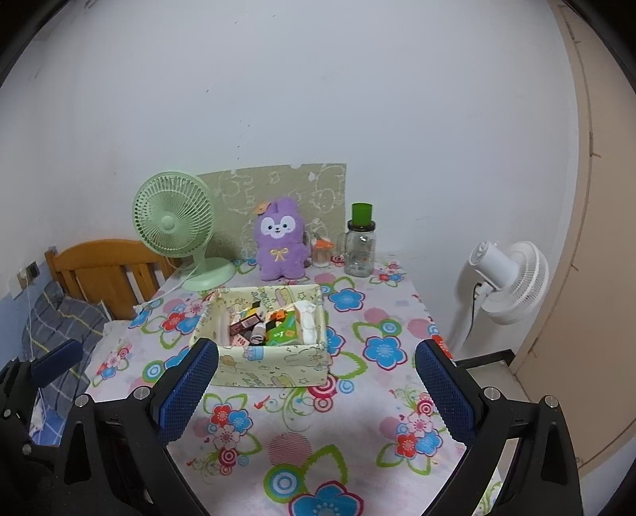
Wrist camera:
Q1. will need to grip the plush, how wide is it
Reply in plain English.
A1. The width across the plush works out to 12.7 cm.

Q2. Roughly how far is the plush at pixel 281,255 from the fan at pixel 173,210 in the actual scene? Reply in plain English.
A2. In the real scene, the plush at pixel 281,255 and the fan at pixel 173,210 are separated by 29.2 cm, point to point.

Q3. In terms of depth, which comes first from the camera: the plush or the fan at pixel 173,210? Reply in plain English.
A3. Looking at the plush and the fan at pixel 173,210, the camera sits closer to the fan.

